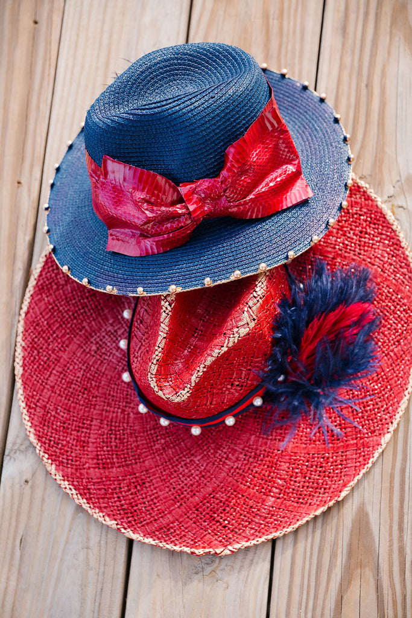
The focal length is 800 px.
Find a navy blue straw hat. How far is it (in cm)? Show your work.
Location: (193, 147)
Edge pixels: (45, 229), (334, 114)
Apparent size = sqrt((334 - 45)^2 + (229 - 114)^2) = 311 px
Physical size ≈ 34.3 cm
Distance from the camera = focal length * physical size / apparent size = 800 * 34.3 / 311 = 88.2 cm
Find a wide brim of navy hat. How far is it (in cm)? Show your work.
Location: (214, 233)
Edge pixels: (58, 263), (350, 164)
Apparent size = sqrt((350 - 58)^2 + (263 - 164)^2) = 308 px
Physical size ≈ 35.8 cm
Distance from the camera = focal length * physical size / apparent size = 800 * 35.8 / 308 = 93.0 cm
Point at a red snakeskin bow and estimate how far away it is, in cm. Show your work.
Location: (186, 204)
Edge pixels: (102, 219), (299, 160)
Apparent size = sqrt((299 - 102)^2 + (219 - 160)^2) = 206 px
Physical size ≈ 22.5 cm
Distance from the camera = focal length * physical size / apparent size = 800 * 22.5 / 206 = 87.4 cm
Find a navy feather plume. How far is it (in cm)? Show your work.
Location: (320, 348)
Edge pixels: (283, 446), (351, 266)
Apparent size = sqrt((351 - 283)^2 + (446 - 266)^2) = 192 px
Physical size ≈ 22.4 cm
Distance from the camera = focal length * physical size / apparent size = 800 * 22.4 / 192 = 93.3 cm
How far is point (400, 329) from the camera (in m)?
0.98
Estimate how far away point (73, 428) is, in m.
1.00
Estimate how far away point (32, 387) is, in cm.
101.8
